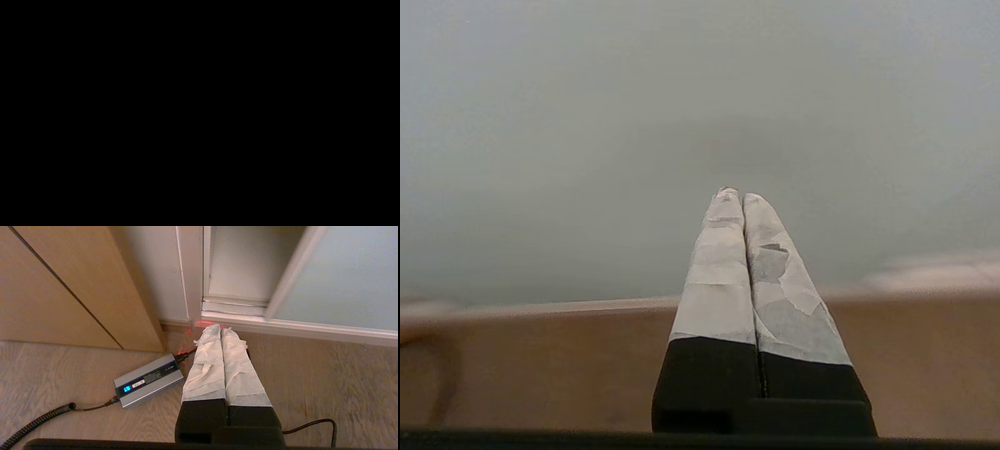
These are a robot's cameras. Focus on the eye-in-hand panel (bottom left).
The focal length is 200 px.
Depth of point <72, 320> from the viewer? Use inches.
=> 22.4 in
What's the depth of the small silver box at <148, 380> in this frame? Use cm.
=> 68.3 cm
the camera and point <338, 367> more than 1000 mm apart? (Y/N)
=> N
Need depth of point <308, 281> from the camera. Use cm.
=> 57.3 cm
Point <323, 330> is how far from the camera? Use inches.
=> 29.8 in
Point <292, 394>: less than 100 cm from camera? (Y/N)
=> Y
